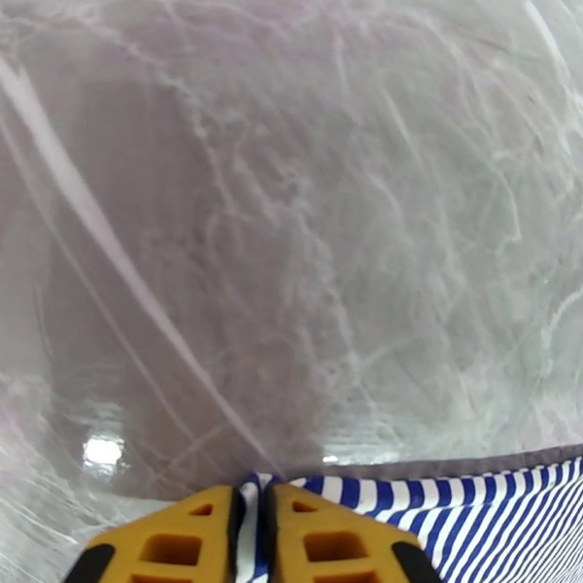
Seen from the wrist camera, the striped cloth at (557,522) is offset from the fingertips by 5.6 inches to the right.
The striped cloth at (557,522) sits 4.9 inches from the camera.
